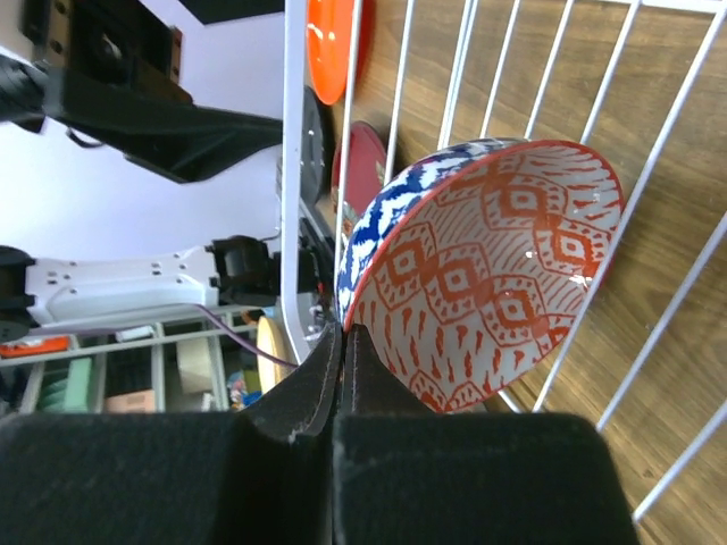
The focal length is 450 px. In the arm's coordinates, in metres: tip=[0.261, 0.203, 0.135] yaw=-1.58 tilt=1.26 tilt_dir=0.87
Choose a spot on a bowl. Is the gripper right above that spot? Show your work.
Bowl: pixel (470, 261)
Spot straight below the gripper: (590, 296)
Gap right in the picture ≈ -0.022 m
Gap up in the picture ≈ 0.016 m
Picture right, in the arm's axes = (cos(yaw), sin(yaw)) = (cos(-1.58), sin(-1.58)) = (-0.009, -1.000)
Picture up, in the arm's axes = (-sin(yaw), cos(yaw)) = (1.000, -0.009)
Move = gap right * picture right + gap up * picture up = -0.022 * (-0.009, -1.000) + 0.016 * (1.000, -0.009) = (0.016, 0.022) m
Goal = tip + move = (0.261, 0.203) + (0.016, 0.022) = (0.277, 0.225) m
Distance to move = sqrt(0.016^2 + 0.022^2) = 0.027 m
Lined up (within 0.02 m)? 0.027 >= 0.02, so no
